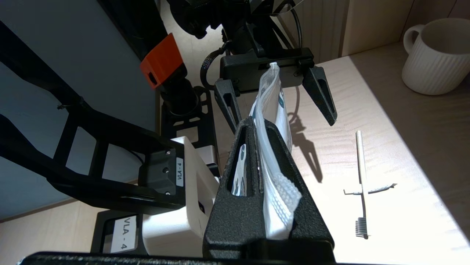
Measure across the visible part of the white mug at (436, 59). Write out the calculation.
True size ≈ 12.4 cm
Edges: (436, 20), (436, 94)
Apparent size = 94 − 20 = 74 px
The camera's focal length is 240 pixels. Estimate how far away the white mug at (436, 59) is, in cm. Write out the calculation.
Distance = focal length × true size / apparent size = 240 × 12.4 / 74 = 40.2 cm
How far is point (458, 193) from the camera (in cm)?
33.5
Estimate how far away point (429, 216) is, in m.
0.33
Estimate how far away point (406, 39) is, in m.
0.46
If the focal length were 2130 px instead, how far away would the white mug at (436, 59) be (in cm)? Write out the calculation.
Distance = focal length × true size / apparent size = 2130 × 12.4 / 74 = 356.9 cm
